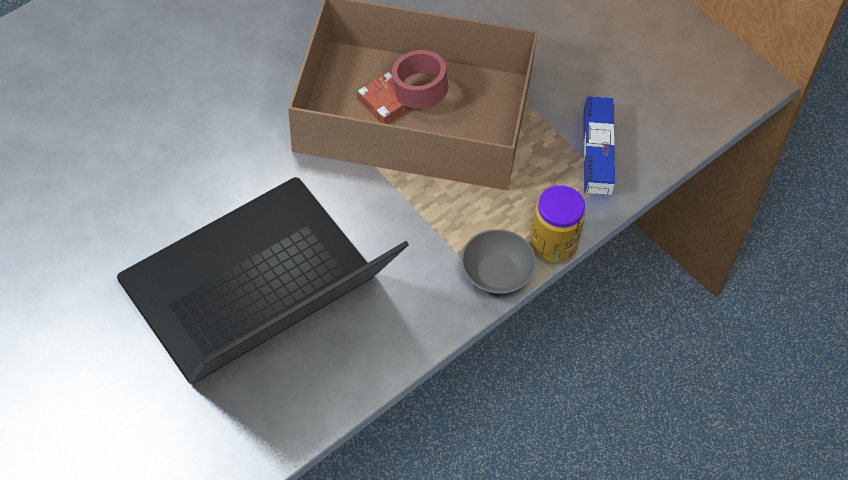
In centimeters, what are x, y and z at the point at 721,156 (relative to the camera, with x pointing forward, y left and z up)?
(274.9, -60.8, 17.1)

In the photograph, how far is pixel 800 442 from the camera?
2.878 m

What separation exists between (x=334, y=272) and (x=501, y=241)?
280 mm

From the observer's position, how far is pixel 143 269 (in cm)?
217.8

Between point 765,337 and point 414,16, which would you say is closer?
point 414,16

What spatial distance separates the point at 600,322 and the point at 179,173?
44.48 inches

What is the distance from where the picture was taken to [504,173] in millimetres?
2260

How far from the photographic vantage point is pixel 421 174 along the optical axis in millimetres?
2309

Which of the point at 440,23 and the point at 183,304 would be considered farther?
the point at 440,23

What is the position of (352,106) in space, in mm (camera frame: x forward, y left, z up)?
(2382, 127, 237)

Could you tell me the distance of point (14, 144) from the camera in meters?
2.318

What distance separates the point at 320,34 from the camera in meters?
2.371

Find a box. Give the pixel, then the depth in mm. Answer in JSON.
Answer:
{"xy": [382, 99], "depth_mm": 2358}

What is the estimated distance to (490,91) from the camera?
241.1 cm

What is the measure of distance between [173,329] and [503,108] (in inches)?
27.89

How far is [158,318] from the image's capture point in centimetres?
213.0

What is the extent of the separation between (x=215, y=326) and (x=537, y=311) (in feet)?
3.541

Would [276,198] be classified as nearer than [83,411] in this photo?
No
